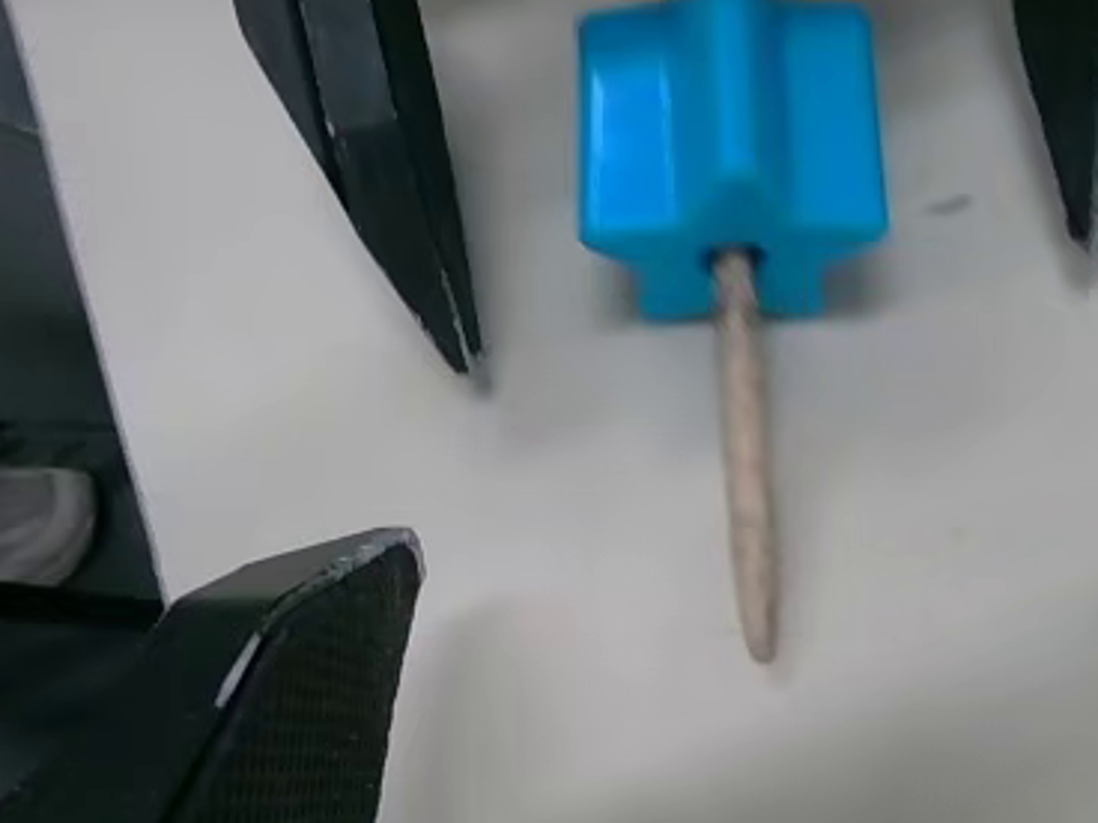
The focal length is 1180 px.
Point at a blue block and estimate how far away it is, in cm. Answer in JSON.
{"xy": [729, 108], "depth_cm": 11.3}
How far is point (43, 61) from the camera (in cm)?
15.4
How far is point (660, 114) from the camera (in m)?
0.120
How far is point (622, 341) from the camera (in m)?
0.136
